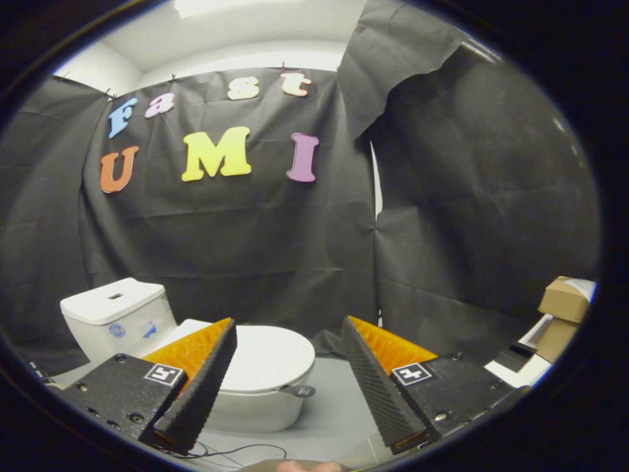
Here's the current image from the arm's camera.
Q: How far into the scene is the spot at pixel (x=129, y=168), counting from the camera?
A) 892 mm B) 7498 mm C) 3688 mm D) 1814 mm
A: A)
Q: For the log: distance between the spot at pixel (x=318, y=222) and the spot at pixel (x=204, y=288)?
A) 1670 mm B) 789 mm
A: B)
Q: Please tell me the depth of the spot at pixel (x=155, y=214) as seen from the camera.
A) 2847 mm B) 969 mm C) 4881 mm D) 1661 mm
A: B)
